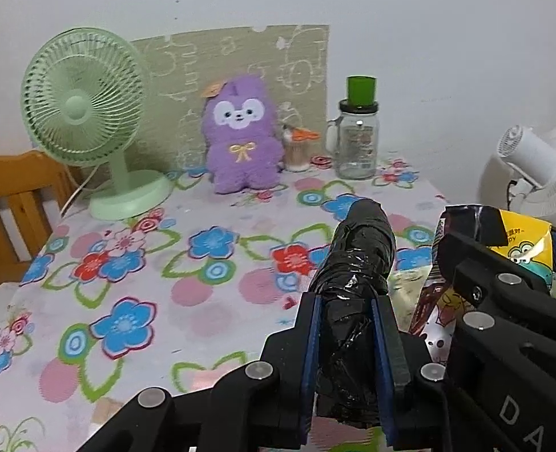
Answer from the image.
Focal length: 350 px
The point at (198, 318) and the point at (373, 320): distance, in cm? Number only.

30.3

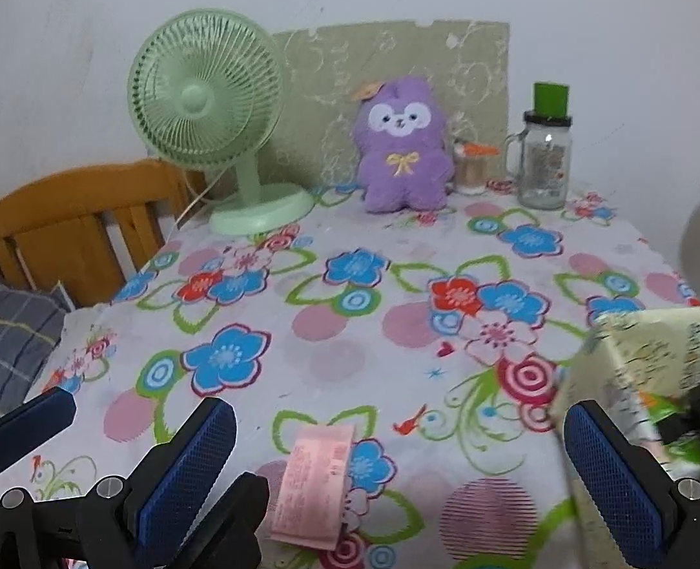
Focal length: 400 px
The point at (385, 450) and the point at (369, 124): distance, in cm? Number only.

46.6

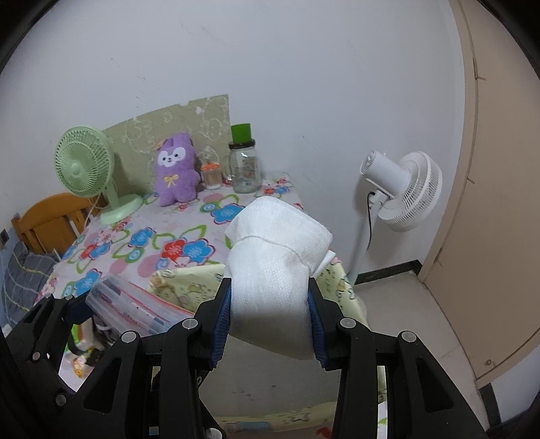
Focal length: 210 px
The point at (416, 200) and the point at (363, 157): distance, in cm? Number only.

28.7

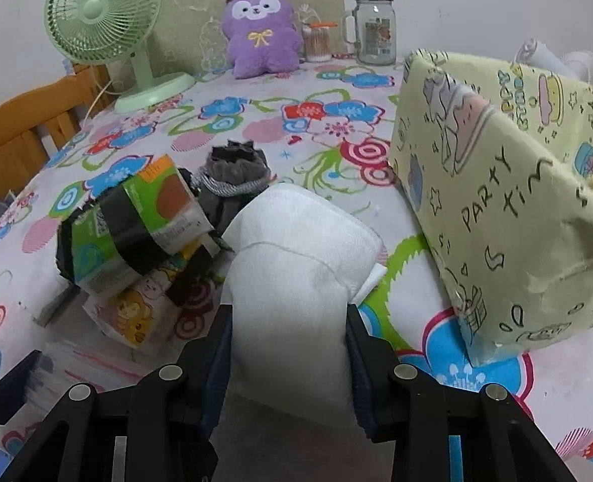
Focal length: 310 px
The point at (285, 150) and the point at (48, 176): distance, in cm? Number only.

35.4

